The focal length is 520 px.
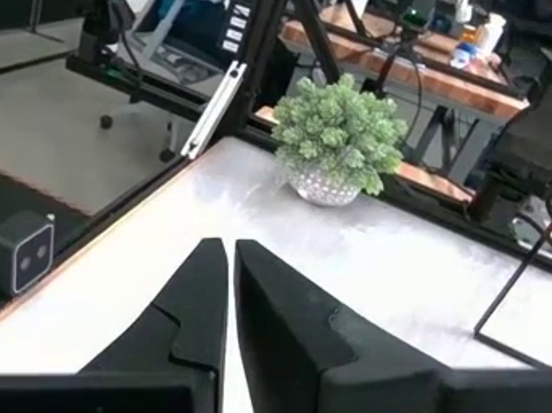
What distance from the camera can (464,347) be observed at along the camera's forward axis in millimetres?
506

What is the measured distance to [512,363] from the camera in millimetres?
510

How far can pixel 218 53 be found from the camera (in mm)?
2305

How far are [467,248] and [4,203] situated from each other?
175.0 centimetres

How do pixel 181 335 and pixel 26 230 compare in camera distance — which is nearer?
pixel 181 335

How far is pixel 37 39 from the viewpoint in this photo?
11.544 feet

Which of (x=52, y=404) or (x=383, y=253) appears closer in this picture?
(x=52, y=404)

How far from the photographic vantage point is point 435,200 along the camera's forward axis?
29.25 inches

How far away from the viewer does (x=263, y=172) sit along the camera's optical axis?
68.2 centimetres

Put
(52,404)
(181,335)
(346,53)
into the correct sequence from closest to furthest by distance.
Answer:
(52,404), (181,335), (346,53)

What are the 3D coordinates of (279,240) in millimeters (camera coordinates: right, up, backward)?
(1, -34, -553)

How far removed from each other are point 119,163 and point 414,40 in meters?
1.398

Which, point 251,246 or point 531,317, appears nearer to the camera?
point 251,246

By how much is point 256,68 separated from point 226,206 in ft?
0.757

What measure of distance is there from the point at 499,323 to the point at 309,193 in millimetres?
231

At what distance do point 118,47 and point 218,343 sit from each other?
2.577ft

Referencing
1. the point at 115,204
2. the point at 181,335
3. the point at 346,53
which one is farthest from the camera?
the point at 346,53

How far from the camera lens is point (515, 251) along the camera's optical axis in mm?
700

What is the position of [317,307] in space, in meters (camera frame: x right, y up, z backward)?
(0.006, -0.014, -0.077)

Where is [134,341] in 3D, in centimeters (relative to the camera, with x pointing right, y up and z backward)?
(-1.8, -1.7, -6.4)

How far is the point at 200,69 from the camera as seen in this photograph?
2.357 m

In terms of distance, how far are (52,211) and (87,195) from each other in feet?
0.674

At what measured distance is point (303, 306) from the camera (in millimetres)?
78
